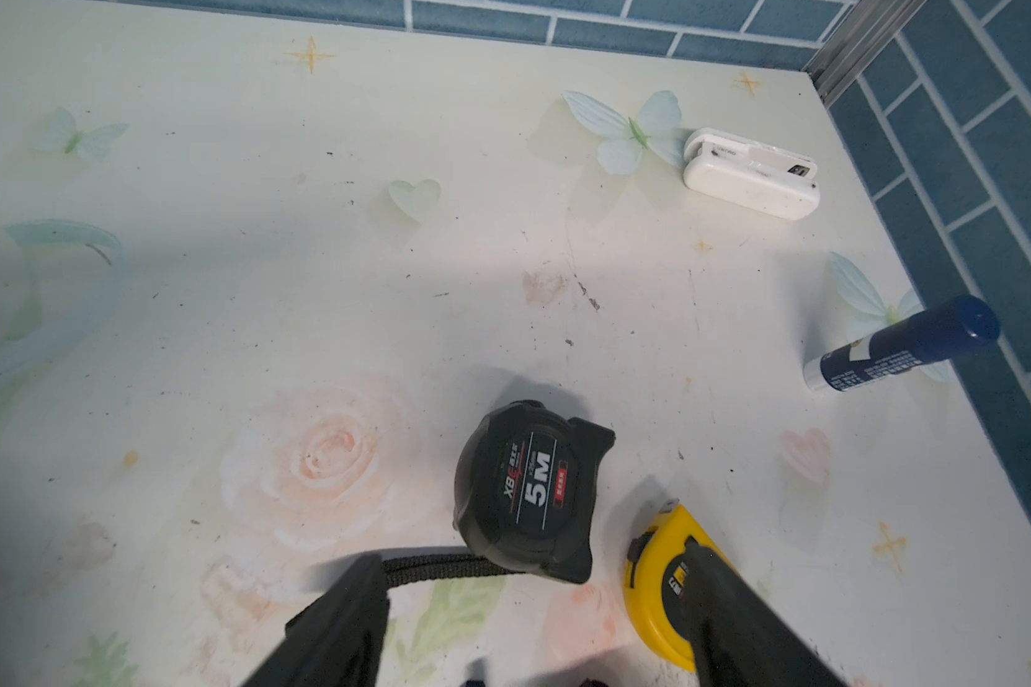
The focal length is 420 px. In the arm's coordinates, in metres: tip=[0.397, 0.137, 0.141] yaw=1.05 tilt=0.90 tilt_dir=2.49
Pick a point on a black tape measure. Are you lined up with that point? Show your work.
Black tape measure: pixel (528, 490)
Going straight down, the gripper lands at: (492, 552)
Gap right in the picture ≈ 0.016 m
Gap up in the picture ≈ 0.023 m
Picture right, in the arm's axes = (cos(yaw), sin(yaw)) = (cos(1.05), sin(1.05)) = (0.498, 0.867)
Picture up, in the arm's axes = (-sin(yaw), cos(yaw)) = (-0.867, 0.498)
Move = gap right * picture right + gap up * picture up = 0.016 * (0.498, 0.867) + 0.023 * (-0.867, 0.498) = (-0.012, 0.025) m
Goal = tip + move = (0.397, 0.137) + (-0.012, 0.025) = (0.385, 0.162) m
Length of the move = sqrt((-0.012)^2 + 0.025^2) = 0.028 m
Lined up (within 0.02 m)? 0.028 >= 0.02, so no
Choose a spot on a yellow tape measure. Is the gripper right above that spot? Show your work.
Yellow tape measure: pixel (654, 593)
Going straight down, the gripper lands at: (492, 552)
Gap right in the picture ≈ 0.078 m
Gap up in the picture ≈ -0.017 m
Picture right, in the arm's axes = (cos(yaw), sin(yaw)) = (cos(1.05), sin(1.05)) = (0.498, 0.867)
Picture up, in the arm's axes = (-sin(yaw), cos(yaw)) = (-0.867, 0.498)
Move = gap right * picture right + gap up * picture up = 0.078 * (0.498, 0.867) + (-0.017) * (-0.867, 0.498) = (0.054, 0.059) m
Goal = tip + move = (0.397, 0.137) + (0.054, 0.059) = (0.451, 0.196) m
Length of the move = sqrt(0.054^2 + 0.059^2) = 0.080 m
Lined up (within 0.02 m)? 0.080 >= 0.02, so no
